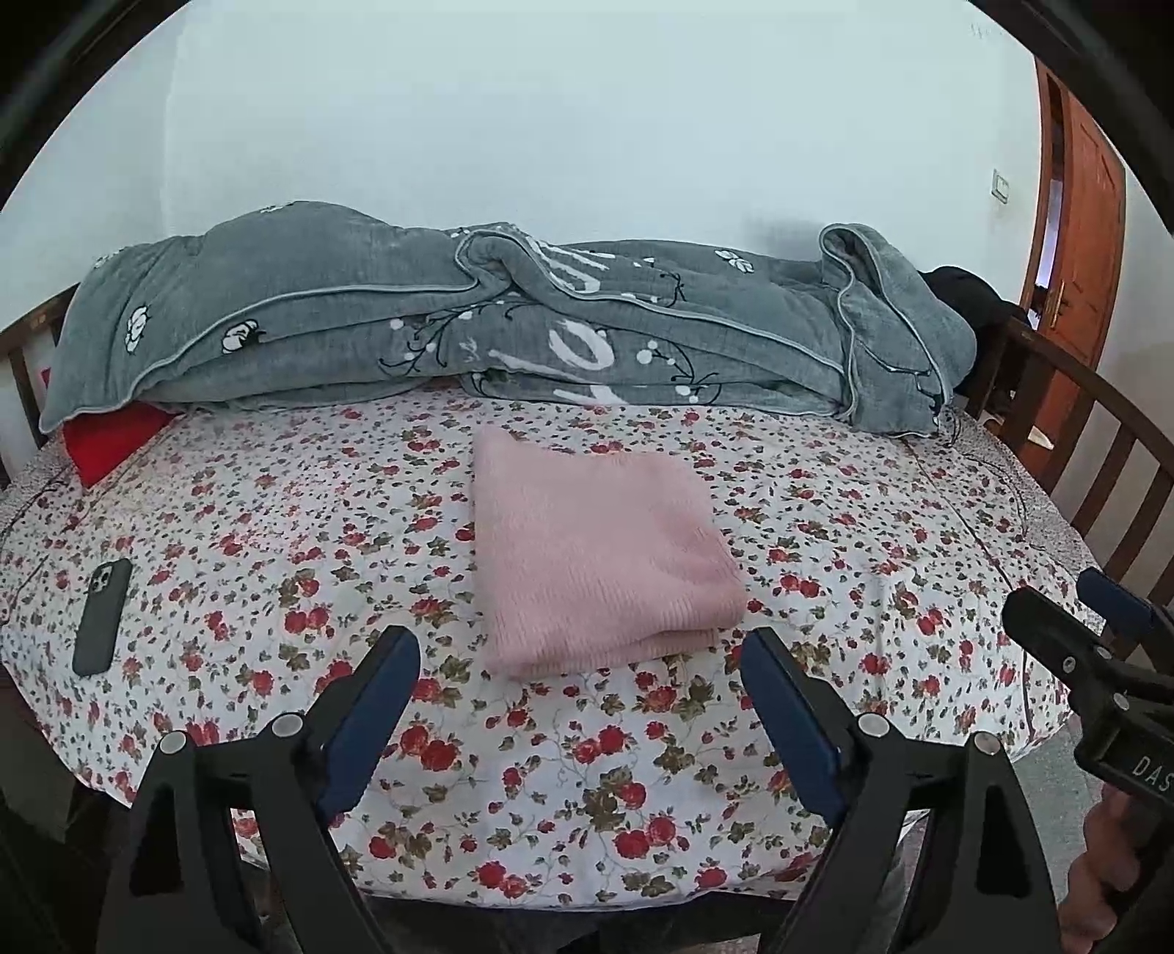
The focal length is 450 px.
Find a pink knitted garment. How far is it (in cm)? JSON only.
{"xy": [594, 557], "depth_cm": 31.8}
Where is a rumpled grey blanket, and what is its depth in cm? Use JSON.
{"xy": [513, 330], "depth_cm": 57.7}
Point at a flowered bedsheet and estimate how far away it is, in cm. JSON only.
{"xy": [293, 557], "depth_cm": 36.1}
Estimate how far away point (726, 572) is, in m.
0.300
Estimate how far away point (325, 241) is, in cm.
50.7
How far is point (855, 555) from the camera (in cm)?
39.8
